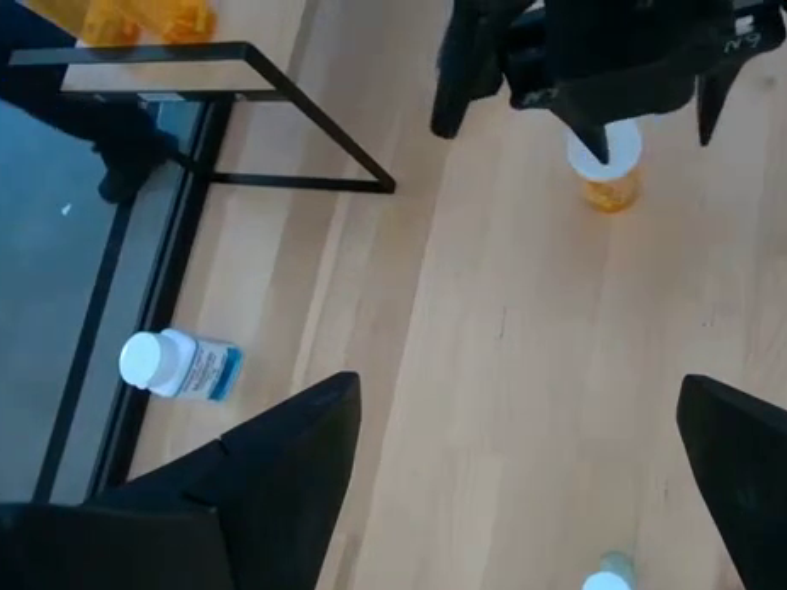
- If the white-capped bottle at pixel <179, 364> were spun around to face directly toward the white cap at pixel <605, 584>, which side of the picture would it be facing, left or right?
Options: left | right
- right
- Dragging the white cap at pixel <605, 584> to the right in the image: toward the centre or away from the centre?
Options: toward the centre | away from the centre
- away from the centre
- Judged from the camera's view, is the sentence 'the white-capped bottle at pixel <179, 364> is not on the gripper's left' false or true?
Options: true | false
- false
